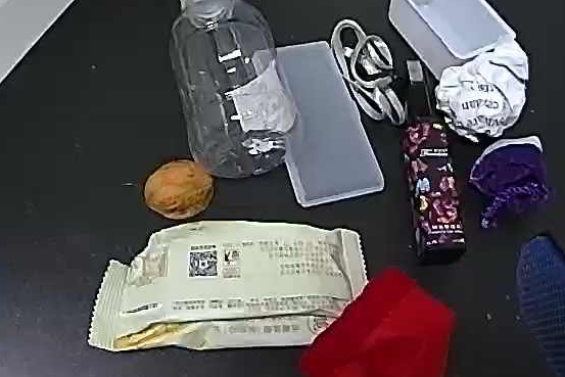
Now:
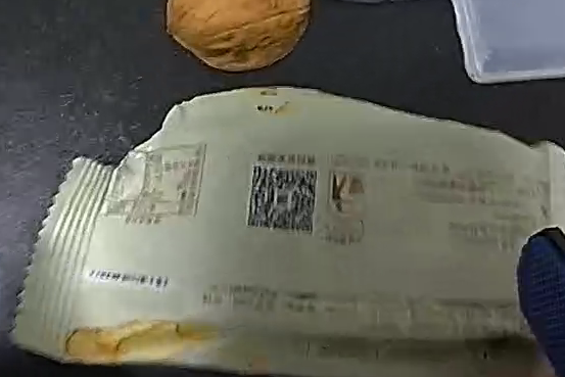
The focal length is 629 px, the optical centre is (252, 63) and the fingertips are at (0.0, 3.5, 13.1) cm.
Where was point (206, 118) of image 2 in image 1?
[167, 237]
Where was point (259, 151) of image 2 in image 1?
[191, 246]
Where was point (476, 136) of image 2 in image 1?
[294, 227]
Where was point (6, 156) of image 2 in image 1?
[77, 272]
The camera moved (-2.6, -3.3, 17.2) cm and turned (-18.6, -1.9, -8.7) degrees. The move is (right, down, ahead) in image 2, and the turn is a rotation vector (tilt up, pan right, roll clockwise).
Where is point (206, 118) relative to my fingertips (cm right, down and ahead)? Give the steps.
Match in image 1: (167, 237)
Lens distortion: too large to triangulate
Depth ≈ 13.8 cm
Right of the camera = (x - centre x) · depth / focal length = (206 - 252) · 13.8 / 629 = -1.0 cm
Down from the camera = (y - centre y) · depth / focal length = (118 - 63) · 13.8 / 629 = 1.2 cm
Offset = (right, down, depth) - fingertips = (-1.0, 1.2, 13.8) - (0.0, 3.5, 13.1) = (-1.0, -2.3, 0.7) cm
If I closed now, would that point be between the fingertips? no
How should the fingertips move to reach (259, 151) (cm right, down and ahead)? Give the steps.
Match in image 1: (191, 246)
Lens distortion: too large to triangulate
Depth ≈ 13.2 cm
Right of the camera = (x - centre x) · depth / focal length = (259 - 252) · 13.2 / 629 = 0.1 cm
Down from the camera = (y - centre y) · depth / focal length = (151 - 63) · 13.2 / 629 = 1.8 cm
Offset = (right, down, depth) - fingertips = (0.1, 1.8, 13.2) - (0.0, 3.5, 13.1) = (0.1, -1.7, 0.1) cm
If I closed now, would that point be between the fingertips? maybe
